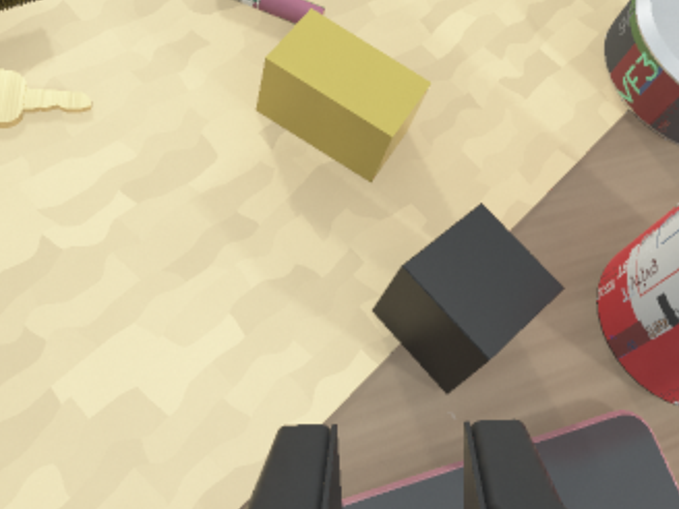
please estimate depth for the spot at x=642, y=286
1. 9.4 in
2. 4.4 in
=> 1.
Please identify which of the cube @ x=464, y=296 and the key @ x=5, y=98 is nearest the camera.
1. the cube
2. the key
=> 1.
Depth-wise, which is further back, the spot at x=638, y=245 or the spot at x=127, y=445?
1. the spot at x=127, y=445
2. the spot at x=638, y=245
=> 2.
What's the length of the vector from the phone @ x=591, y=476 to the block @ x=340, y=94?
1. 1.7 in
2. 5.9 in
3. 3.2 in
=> 2.
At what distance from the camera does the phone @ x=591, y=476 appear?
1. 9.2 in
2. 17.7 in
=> 1.
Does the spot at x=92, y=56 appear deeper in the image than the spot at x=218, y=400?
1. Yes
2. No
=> 1.
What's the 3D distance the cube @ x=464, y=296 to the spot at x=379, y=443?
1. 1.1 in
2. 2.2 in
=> 2.
